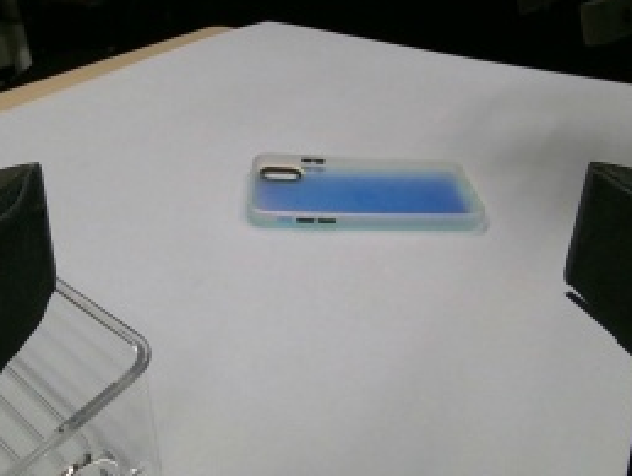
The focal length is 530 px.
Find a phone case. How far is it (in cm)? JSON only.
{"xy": [314, 190], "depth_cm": 36.3}
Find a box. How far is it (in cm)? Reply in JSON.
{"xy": [77, 420], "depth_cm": 13.2}
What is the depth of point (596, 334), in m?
0.252
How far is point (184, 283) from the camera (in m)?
0.284
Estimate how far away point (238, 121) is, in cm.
45.8
